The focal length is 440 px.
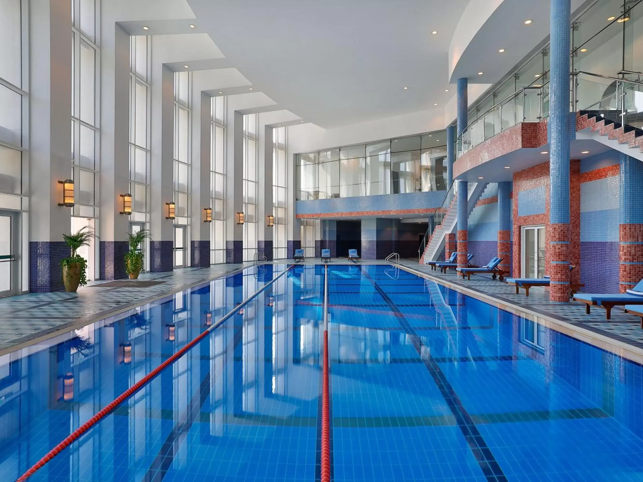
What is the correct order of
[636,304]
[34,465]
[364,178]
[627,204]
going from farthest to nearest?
[364,178] → [627,204] → [636,304] → [34,465]

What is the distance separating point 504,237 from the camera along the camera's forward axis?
15.9m

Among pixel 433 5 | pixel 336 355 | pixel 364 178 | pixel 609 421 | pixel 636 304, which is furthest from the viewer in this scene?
pixel 364 178

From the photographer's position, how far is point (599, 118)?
8.87 m

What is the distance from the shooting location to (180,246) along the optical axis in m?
19.8

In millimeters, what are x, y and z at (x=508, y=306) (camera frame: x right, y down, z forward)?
(3919, 1381, 9219)

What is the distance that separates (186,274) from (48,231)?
6.15 metres

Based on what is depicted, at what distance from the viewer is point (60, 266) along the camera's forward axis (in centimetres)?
1106

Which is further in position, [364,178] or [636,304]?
[364,178]

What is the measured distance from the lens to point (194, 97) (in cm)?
1987

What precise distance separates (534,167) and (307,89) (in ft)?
33.4

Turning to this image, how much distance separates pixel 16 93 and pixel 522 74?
49.2ft

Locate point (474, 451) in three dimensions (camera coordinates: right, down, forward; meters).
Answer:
(1.19, 1.65, 3.42)

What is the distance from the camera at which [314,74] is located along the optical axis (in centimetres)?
1720

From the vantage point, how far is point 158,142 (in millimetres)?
16680

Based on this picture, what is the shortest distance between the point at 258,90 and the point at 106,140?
7503mm

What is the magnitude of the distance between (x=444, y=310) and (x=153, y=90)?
45.6ft

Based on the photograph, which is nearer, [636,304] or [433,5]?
[636,304]

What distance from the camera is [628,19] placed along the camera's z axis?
398 inches

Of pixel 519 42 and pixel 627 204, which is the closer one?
pixel 627 204

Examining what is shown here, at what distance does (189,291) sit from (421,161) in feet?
53.7

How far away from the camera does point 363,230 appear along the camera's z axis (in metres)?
29.4

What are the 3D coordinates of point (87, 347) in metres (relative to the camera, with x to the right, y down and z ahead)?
(-3.29, 1.49, 6.08)
